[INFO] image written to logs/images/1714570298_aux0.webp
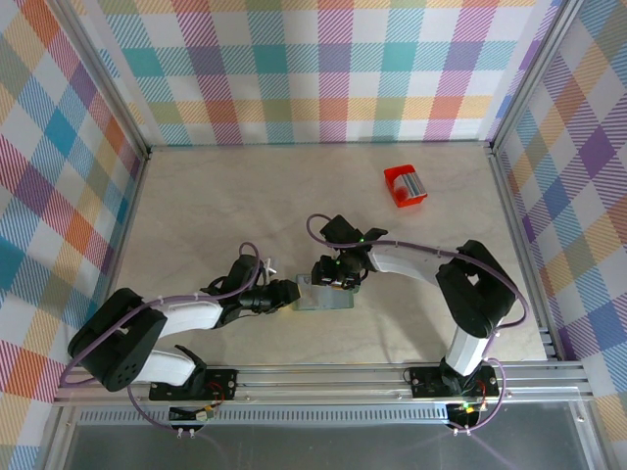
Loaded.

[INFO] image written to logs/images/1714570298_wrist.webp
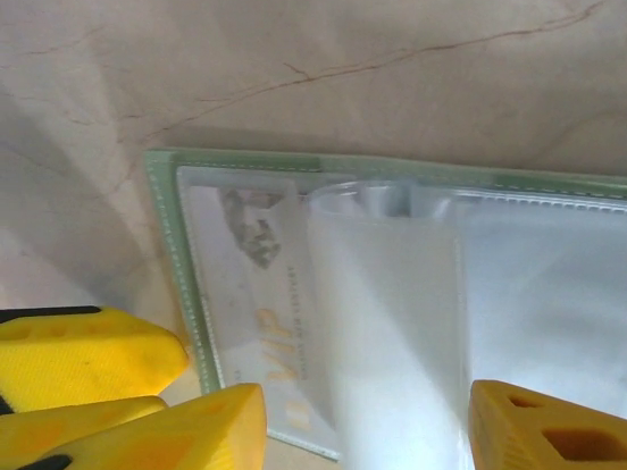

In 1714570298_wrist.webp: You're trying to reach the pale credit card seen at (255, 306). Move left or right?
Left.
